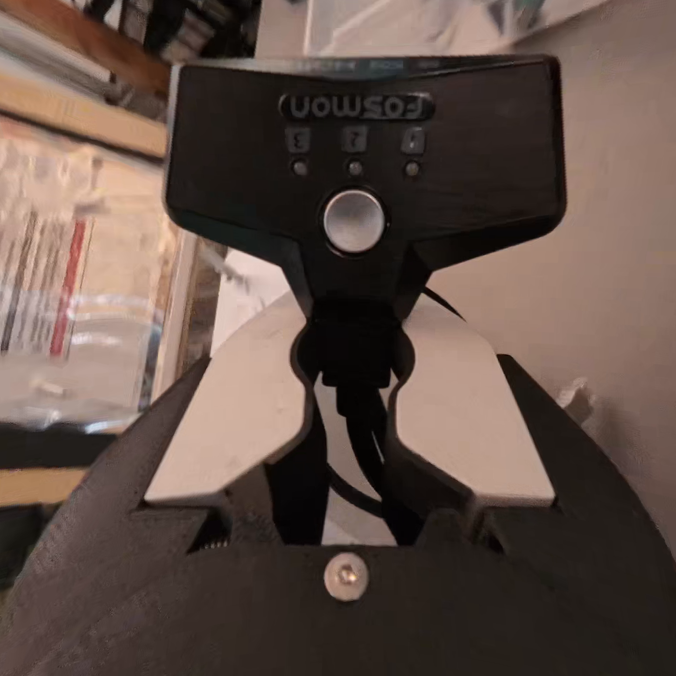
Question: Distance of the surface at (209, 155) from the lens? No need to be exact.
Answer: 4 inches or so.

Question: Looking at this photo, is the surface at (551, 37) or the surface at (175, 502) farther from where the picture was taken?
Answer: It's the surface at (551, 37).

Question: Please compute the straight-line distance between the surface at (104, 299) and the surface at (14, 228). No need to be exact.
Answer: Just about 3 inches.

